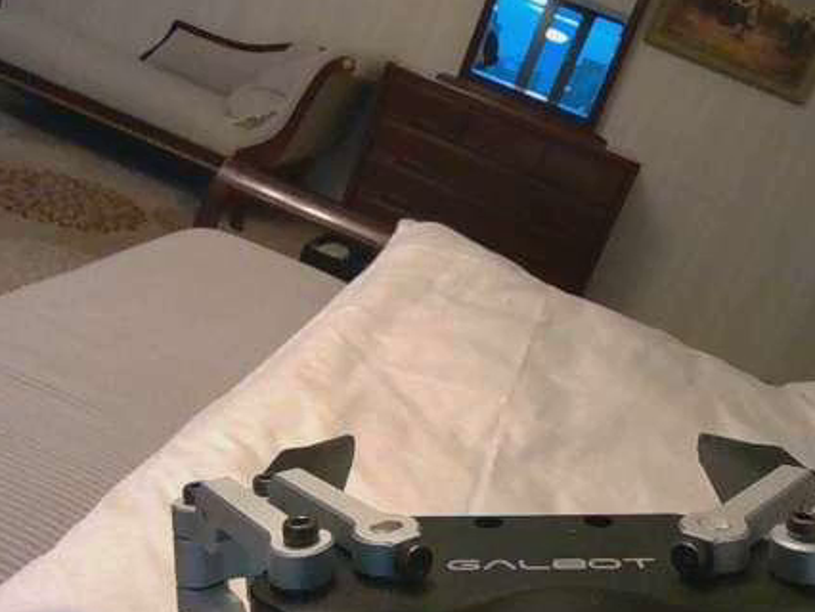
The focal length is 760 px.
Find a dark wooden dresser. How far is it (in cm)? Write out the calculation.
Location: (456, 157)
Edge pixels: (372, 132), (613, 223)
Apparent size = √((613 − 372)² + (223 − 132)²) = 258 px
Physical size ≈ 110.7 cm
Distance from the camera = focal length × physical size ÷ apparent size = 760 × 110.7 ÷ 258 = 326.1 cm
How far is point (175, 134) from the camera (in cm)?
312.1
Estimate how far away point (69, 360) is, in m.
1.079
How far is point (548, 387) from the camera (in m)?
1.182
